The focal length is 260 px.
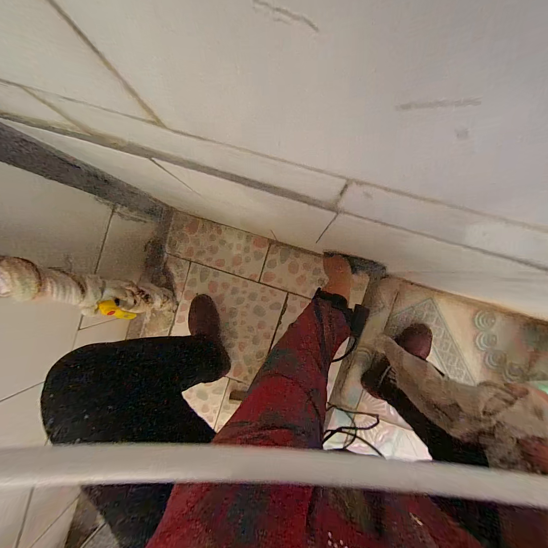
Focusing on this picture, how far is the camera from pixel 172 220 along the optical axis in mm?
758

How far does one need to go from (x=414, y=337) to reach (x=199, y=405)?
66.3cm

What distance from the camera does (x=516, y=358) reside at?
28.10 inches

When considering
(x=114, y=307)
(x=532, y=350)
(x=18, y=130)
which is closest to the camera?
(x=18, y=130)

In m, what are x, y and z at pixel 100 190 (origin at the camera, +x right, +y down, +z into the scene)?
(-0.356, -0.171, 0.536)

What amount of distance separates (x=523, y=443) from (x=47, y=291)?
62.9cm

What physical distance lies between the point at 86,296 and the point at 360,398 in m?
0.731

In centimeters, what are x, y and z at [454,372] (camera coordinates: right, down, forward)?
(50.7, 27.8, 73.4)

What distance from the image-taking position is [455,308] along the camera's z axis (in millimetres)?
721

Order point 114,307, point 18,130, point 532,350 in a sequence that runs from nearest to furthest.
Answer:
point 18,130 < point 114,307 < point 532,350

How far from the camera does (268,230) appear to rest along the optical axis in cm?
74.1

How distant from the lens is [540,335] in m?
0.694

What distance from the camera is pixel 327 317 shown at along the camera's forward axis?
447 millimetres

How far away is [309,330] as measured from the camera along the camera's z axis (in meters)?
0.433

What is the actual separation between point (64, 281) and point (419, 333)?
0.823 meters

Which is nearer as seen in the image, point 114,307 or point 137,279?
point 114,307

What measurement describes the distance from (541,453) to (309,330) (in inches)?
10.90

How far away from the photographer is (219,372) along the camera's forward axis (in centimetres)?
69.6

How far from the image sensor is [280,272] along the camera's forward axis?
2.487ft

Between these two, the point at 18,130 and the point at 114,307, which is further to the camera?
the point at 114,307

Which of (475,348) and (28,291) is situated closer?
(28,291)

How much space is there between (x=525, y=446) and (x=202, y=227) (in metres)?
0.736

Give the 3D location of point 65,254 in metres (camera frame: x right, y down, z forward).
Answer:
(-0.404, -0.038, 0.506)
